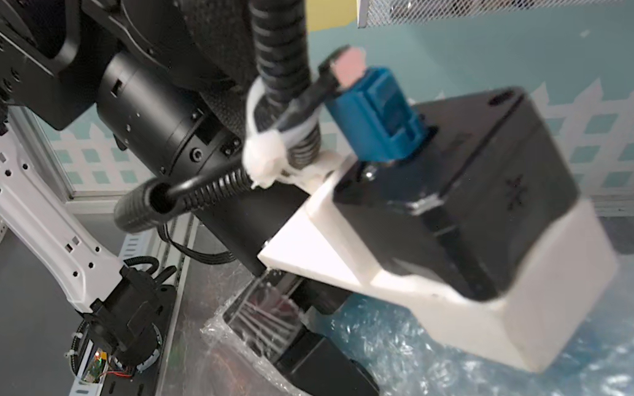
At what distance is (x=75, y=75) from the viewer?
156mm

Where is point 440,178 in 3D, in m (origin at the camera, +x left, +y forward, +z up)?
(-0.019, 0.078, 0.003)

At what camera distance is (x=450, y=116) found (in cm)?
9.0

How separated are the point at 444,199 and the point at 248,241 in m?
0.101

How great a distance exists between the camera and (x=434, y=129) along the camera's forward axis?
0.293 feet

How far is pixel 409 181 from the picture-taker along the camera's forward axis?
8.2 centimetres

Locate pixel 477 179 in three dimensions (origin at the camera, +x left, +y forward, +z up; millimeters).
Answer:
(-25, 78, 2)

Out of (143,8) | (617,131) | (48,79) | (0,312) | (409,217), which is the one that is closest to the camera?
(409,217)

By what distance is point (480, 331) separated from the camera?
0.298 ft

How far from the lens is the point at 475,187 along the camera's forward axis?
0.078 meters

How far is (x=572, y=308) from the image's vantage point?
0.093 meters

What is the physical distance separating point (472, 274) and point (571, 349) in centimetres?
3.4

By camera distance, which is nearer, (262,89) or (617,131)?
(262,89)

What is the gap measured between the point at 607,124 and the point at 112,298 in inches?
27.53

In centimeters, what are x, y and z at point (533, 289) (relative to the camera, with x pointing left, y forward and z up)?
(-3.7, 8.8, -1.6)

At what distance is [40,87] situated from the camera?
156 millimetres

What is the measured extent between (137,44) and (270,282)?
93 mm

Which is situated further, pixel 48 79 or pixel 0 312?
pixel 0 312

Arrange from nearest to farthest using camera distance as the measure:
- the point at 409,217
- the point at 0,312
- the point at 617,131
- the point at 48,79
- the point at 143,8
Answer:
the point at 409,217 < the point at 143,8 < the point at 48,79 < the point at 0,312 < the point at 617,131

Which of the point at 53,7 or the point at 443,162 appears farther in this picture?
the point at 53,7

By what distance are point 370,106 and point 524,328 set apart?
1.87 inches

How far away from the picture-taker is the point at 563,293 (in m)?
0.092

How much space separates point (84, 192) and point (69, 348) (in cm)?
32.7
